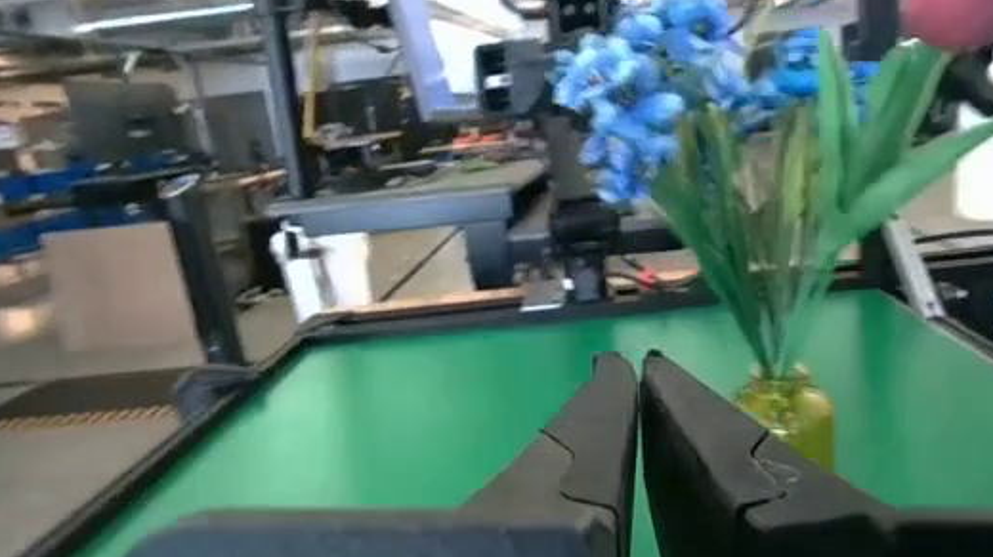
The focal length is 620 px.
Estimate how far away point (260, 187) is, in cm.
491.9
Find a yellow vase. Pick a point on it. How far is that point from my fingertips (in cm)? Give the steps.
Where the fingertips would meet: pixel (637, 381), depth ≈ 11.0 cm
Yellow vase: pixel (791, 409), depth ≈ 35.1 cm
Ahead = object depth - fingertip depth = 35.1 - 11.0 = 24.1 cm
Right of the fingertips ≈ 11.0 cm
Down from the fingertips ≈ 5.8 cm
Distance = √(ahead² + right² + down²) = √(24.1² + 11.0² + 5.8²) = 27.1 cm
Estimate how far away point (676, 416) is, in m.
0.08
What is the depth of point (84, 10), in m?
4.44
